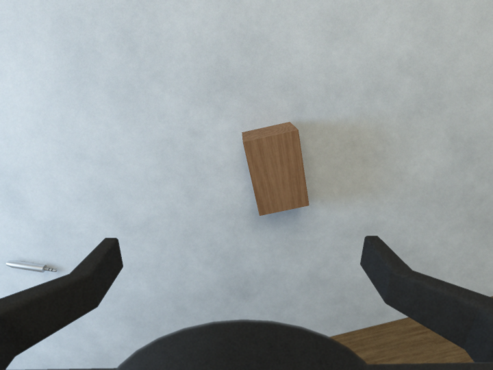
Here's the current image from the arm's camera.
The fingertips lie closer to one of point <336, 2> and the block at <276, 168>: the block at <276, 168>.
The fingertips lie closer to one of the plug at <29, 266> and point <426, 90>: point <426, 90>.
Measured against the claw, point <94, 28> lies left.
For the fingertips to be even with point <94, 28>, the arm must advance 17.8 centimetres.
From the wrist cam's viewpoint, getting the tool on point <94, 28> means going up.
